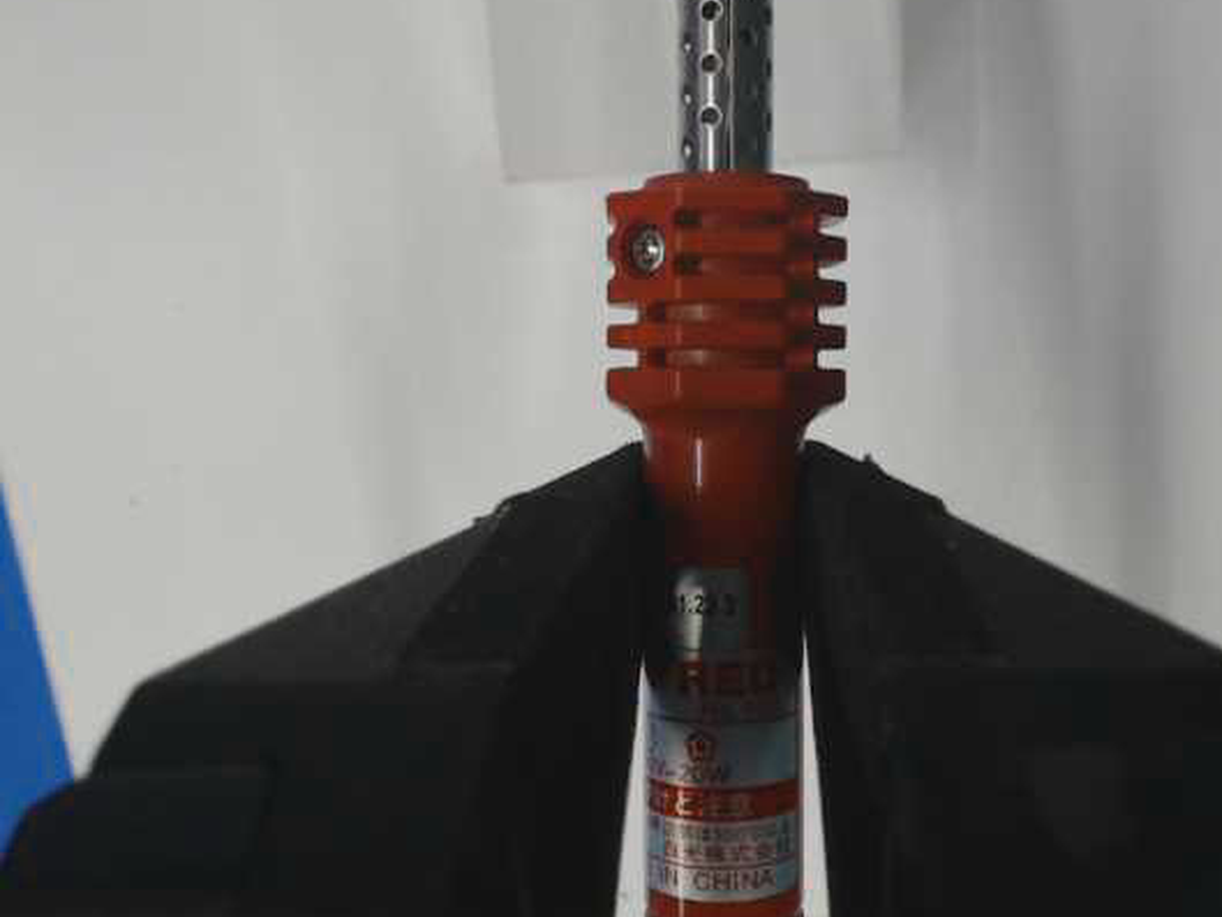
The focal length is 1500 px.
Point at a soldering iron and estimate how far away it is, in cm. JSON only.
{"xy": [721, 550], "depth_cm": 14.7}
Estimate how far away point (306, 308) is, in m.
0.228
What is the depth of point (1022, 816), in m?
0.072
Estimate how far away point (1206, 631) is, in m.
0.256
